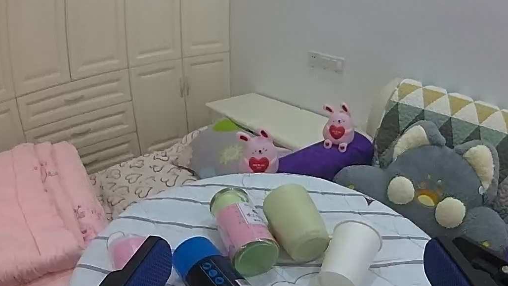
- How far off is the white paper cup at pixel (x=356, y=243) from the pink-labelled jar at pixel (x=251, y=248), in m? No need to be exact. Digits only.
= 0.13
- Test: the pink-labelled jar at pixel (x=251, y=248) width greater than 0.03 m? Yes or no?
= Yes.
